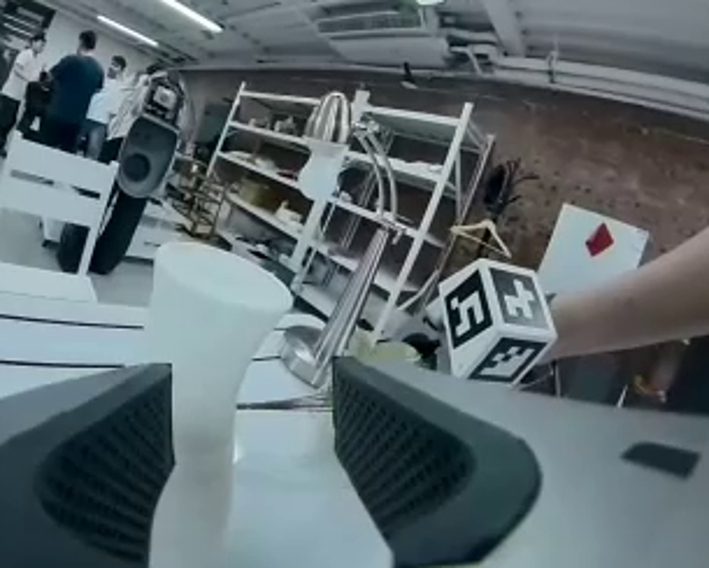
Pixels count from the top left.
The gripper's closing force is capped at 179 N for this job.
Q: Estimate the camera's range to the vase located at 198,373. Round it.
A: approx. 14 cm
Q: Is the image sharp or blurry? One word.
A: Blurry
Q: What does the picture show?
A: A gripper's two dark jaws are around a pale, flared vase-like object in a workshop with shelves, a metal desk lamp, a hand-held cube with black-and-white markers, and people in the background.
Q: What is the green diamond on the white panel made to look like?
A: The diamond on the white panel is red, not green, and it looks like the diamond suit on a playing card.
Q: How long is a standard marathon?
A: A standard marathon is about 42.195 kilometres long.
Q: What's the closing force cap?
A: The closing force is capped at 179 N.
